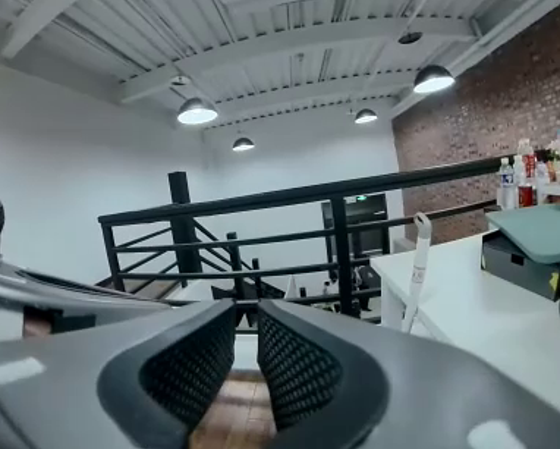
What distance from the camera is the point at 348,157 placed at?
18.762 feet

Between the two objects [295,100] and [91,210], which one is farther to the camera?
[295,100]

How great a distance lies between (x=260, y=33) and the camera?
2.189 m

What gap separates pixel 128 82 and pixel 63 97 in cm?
112.5

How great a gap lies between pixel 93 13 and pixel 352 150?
5939 millimetres

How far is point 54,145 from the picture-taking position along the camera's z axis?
157.9 cm

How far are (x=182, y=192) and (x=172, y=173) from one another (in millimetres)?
244

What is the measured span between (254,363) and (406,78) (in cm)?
545.9

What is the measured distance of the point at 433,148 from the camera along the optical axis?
4.094 meters

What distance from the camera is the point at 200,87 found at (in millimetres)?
3108

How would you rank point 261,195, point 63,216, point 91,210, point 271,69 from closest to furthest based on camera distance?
point 261,195
point 63,216
point 91,210
point 271,69

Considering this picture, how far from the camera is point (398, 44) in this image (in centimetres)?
276.2

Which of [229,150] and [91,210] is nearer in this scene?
[91,210]

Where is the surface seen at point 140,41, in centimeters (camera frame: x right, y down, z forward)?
(-161.3, -213.5, 173.9)

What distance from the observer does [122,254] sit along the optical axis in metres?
2.718

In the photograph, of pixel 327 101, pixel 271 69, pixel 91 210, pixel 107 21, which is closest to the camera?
pixel 107 21

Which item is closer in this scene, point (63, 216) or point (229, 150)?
point (63, 216)

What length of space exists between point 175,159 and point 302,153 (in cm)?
330.9

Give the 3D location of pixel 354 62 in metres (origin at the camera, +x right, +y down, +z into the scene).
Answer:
(1.442, -2.867, 3.324)

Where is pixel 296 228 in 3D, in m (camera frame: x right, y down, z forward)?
(0.429, 0.097, 5.651)

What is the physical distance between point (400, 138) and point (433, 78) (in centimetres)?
363.0

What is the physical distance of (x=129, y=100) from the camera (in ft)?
8.264

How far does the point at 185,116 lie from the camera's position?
7.444 ft
